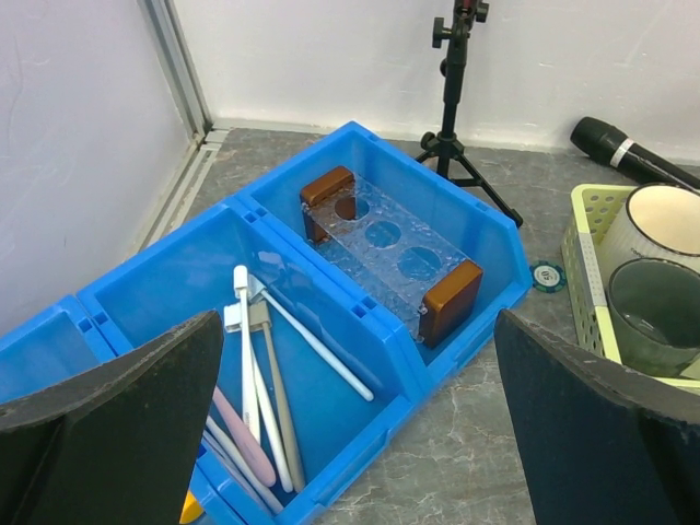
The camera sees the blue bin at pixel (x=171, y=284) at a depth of 0.425 m.
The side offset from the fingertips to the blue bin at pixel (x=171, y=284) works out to 0.170 m to the left.
